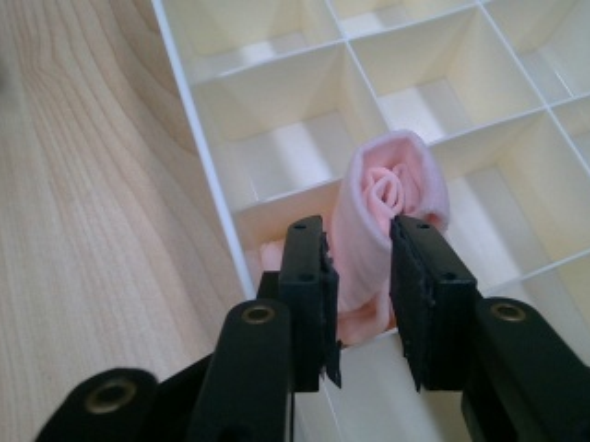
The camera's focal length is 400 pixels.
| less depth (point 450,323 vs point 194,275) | point 450,323 |
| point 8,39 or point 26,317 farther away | point 8,39 |
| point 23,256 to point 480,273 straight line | 8 inches |
